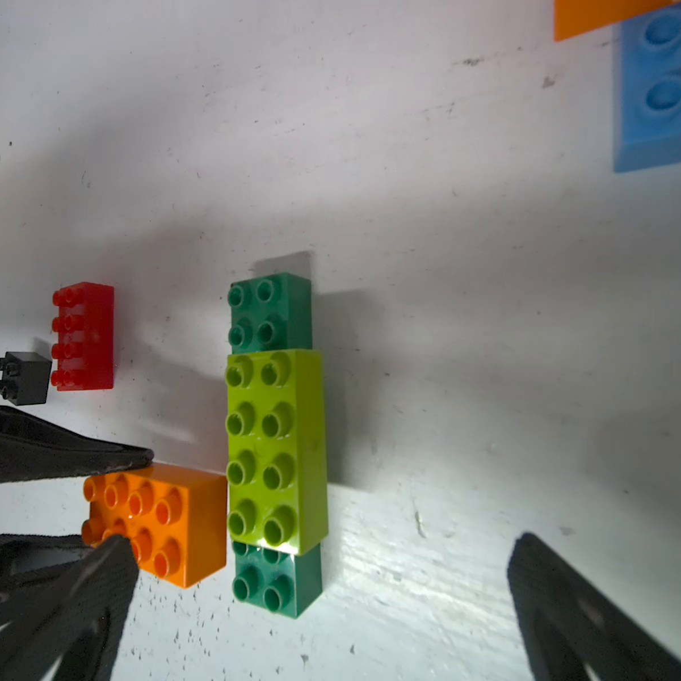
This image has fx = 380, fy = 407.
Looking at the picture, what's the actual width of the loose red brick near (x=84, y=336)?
I'd estimate 3.4 centimeters.
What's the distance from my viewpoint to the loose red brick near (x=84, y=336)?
The loose red brick near (x=84, y=336) sits about 23.6 centimeters away.
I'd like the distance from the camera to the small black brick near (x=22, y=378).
It's roughly 27.8 centimeters from the lens.
